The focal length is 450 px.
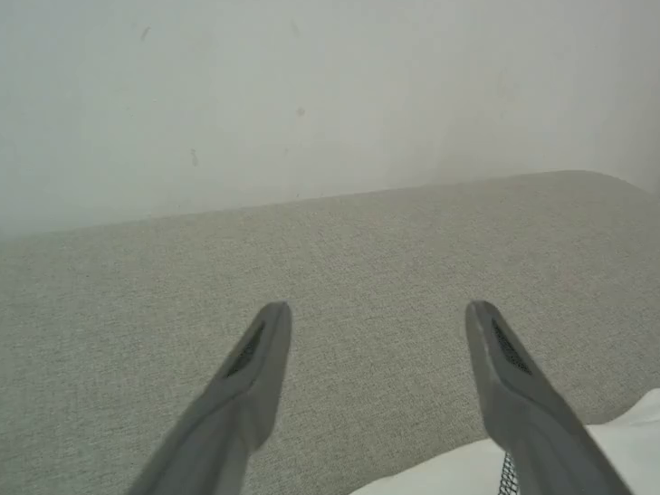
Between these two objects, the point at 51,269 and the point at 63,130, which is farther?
the point at 63,130

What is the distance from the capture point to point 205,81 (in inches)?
19.51

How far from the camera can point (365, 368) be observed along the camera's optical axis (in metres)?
0.26

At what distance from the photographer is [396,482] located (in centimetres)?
19.0

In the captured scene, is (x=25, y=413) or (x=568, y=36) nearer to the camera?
(x=25, y=413)

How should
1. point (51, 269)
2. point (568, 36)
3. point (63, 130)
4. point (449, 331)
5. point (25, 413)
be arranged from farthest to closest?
1. point (568, 36)
2. point (63, 130)
3. point (51, 269)
4. point (449, 331)
5. point (25, 413)

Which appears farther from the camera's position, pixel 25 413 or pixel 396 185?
pixel 396 185

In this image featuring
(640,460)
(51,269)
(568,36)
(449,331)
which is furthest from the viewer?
(568,36)

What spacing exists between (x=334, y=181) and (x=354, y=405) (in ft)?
1.39

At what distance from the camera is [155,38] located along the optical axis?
18.02 inches

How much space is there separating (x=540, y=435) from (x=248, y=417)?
0.05 meters

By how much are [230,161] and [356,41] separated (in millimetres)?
204

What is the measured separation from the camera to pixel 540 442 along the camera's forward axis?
0.208 ft

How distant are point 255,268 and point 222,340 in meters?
0.07

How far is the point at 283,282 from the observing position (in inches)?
12.55

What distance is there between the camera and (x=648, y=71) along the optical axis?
0.70 m

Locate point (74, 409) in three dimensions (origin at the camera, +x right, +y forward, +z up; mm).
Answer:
(-123, 233, -79)

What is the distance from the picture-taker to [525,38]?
58.2 centimetres

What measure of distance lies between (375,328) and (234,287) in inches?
3.92

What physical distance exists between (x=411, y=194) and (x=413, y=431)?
27.2cm

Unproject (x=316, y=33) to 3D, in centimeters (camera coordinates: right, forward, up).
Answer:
(-1.5, 49.8, 23.5)

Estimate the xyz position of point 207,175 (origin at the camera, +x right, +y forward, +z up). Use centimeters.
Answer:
(-14.4, 55.9, 8.5)

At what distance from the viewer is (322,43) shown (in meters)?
0.51
